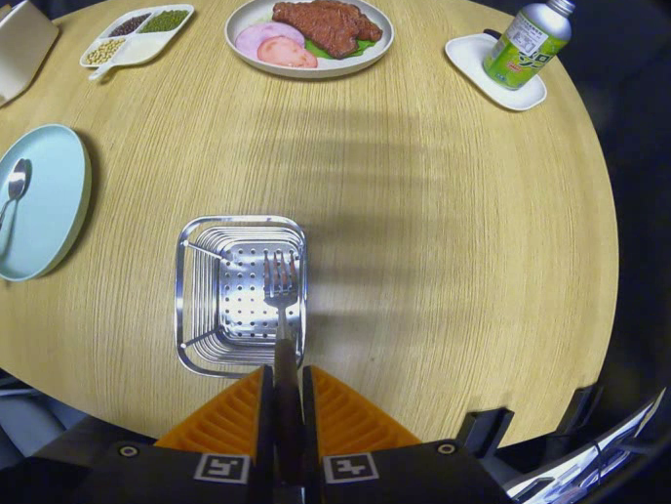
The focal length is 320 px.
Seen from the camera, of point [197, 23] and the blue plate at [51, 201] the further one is point [197, 23].
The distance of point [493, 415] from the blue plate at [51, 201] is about 53 cm.
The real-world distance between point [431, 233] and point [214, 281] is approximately 20 cm.
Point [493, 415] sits 25 cm from the camera.
